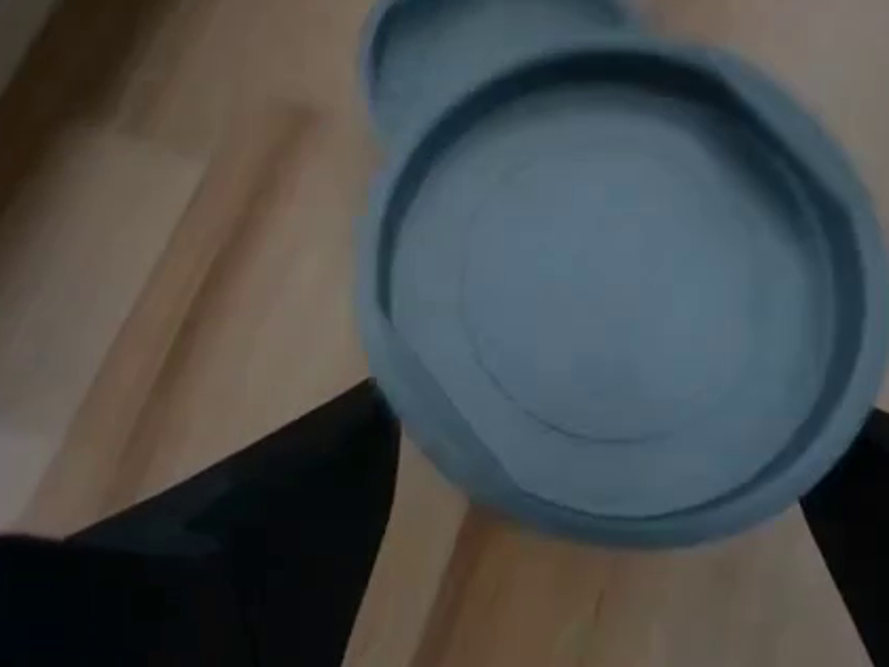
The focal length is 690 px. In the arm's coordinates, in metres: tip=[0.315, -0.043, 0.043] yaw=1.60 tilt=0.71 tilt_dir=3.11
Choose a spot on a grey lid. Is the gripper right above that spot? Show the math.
Grey lid: at (625, 274)
Where the gripper would land: (605, 418)
Error right in the image ≈ -0.001 m
Error up in the image ≈ 0.013 m
Image right, in the arm's axes = (cos(yaw), sin(yaw)) = (cos(1.60), sin(1.60)) = (-0.029, 1.000)
Image up, in the arm's axes = (-sin(yaw), cos(yaw)) = (-1.000, -0.029)
Move = error right × image right + error up × image up = -0.001 × (-0.029, 1.000) + 0.013 × (-1.000, -0.029) = (-0.013, -0.001) m
New position = tip + move = (0.315, -0.043) + (-0.013, -0.001) = (0.302, -0.044) m
Distance to move = √((-0.013)² + (-0.001)²) = 0.013 m
Lined up (within 0.02 m)? 0.013 < 0.02, so yes
